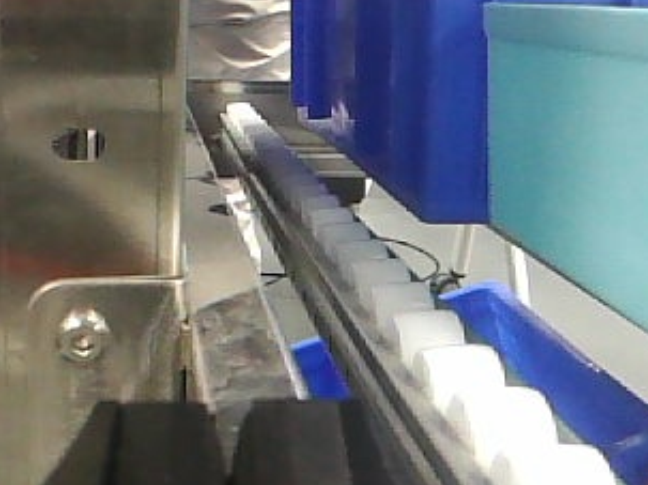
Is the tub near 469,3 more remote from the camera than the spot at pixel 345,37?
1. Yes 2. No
2
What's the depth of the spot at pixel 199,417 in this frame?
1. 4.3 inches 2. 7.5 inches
1
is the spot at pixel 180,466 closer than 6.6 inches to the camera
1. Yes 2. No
1
